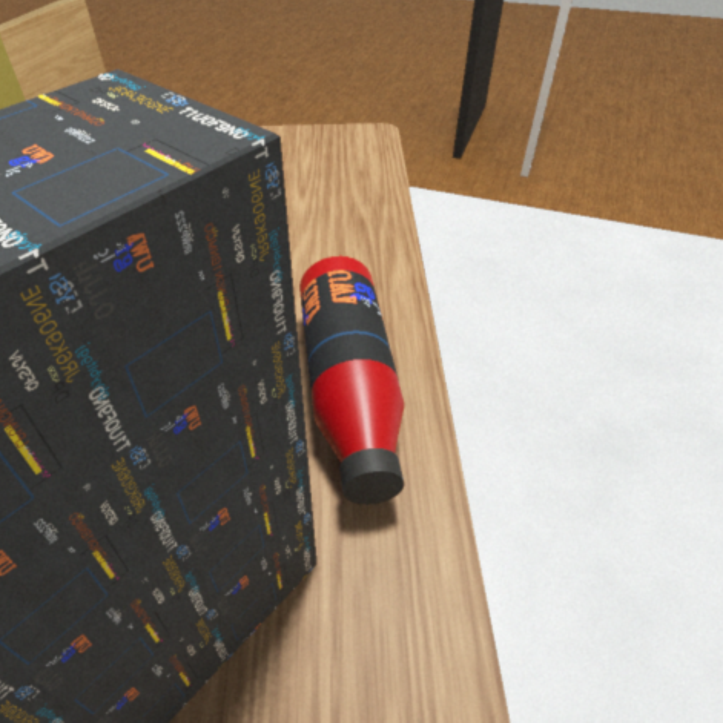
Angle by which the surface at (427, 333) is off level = 1°
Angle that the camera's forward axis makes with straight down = 43°
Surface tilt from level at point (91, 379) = 90°
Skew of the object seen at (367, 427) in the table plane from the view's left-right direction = 82°
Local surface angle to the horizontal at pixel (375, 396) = 27°
